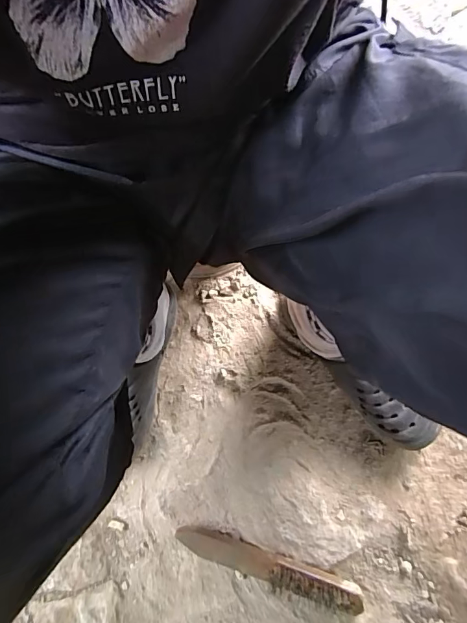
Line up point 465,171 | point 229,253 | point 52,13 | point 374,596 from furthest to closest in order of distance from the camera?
point 374,596 > point 229,253 > point 52,13 > point 465,171

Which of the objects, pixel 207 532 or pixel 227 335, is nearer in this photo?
pixel 207 532

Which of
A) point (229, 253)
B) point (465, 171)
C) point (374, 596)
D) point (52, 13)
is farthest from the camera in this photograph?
point (374, 596)

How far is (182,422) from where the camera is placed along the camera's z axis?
1.845 ft

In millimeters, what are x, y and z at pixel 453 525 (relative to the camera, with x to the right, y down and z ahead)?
(267, 261, 496)

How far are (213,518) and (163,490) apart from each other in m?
0.073

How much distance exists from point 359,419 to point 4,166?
0.485 m

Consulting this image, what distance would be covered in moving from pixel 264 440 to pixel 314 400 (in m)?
0.086

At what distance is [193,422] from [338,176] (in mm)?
418

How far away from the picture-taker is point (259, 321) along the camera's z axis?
59.3 centimetres

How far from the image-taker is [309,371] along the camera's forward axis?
0.563m

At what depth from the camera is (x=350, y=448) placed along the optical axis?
1.748ft

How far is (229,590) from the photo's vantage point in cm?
49.5

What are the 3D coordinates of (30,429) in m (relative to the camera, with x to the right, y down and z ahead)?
(-0.113, 0.066, 0.225)

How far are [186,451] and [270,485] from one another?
0.120 metres

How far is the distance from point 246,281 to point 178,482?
292mm

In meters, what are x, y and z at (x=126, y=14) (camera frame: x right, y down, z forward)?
(-0.051, -0.142, 0.196)

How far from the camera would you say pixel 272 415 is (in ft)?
1.811

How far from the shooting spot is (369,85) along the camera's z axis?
23.7 cm

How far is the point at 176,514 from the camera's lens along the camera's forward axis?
0.519 meters

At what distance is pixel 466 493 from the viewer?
1.670ft

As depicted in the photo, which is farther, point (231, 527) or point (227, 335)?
point (227, 335)

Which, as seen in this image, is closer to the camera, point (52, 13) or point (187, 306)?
point (52, 13)
